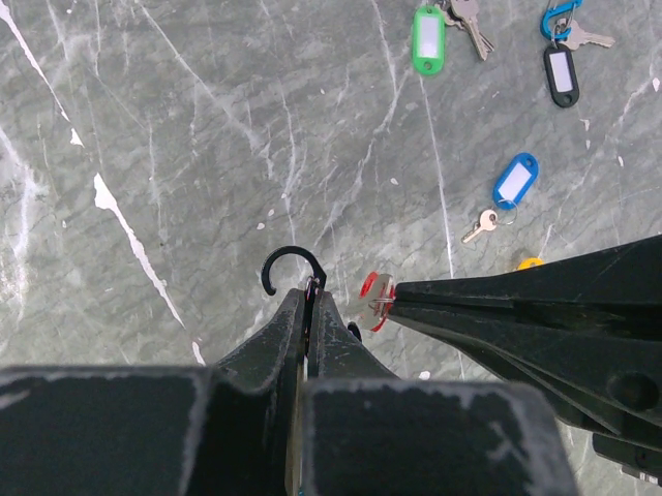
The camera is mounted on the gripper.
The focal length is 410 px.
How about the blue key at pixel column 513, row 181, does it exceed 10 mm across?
yes
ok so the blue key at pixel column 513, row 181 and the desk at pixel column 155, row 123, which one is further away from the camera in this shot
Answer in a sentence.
Between the blue key at pixel column 513, row 181 and the desk at pixel column 155, row 123, the object deeper in the scene is the blue key.
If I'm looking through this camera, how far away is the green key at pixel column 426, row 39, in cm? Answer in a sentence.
In camera coordinates, the green key at pixel column 426, row 39 has a depth of 28 cm.
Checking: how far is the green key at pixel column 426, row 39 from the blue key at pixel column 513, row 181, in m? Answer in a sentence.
The green key at pixel column 426, row 39 and the blue key at pixel column 513, row 181 are 0.12 m apart.
